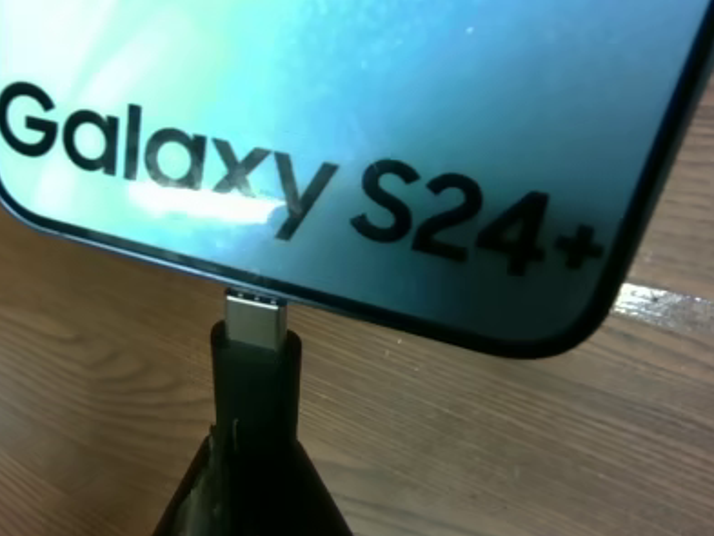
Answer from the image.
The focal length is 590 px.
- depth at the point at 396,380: 37.9 centimetres
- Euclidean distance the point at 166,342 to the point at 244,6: 39.8 centimetres
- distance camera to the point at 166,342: 42.6 centimetres
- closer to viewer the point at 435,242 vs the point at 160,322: the point at 435,242
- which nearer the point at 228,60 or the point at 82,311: the point at 228,60
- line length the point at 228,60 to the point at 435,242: 2.9 centimetres
